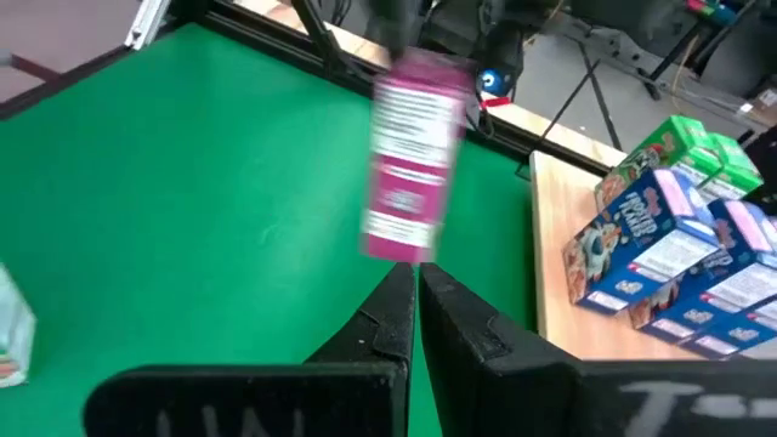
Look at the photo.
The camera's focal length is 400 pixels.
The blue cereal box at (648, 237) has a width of 7.9 centimetres.
